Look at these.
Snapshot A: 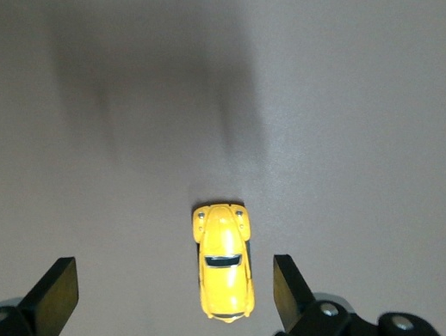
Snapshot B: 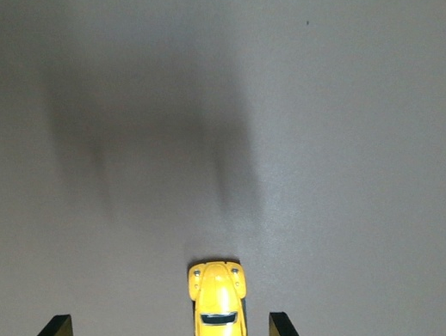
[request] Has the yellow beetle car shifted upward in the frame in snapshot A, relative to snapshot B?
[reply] yes
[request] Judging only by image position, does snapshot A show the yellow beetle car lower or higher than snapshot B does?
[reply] higher
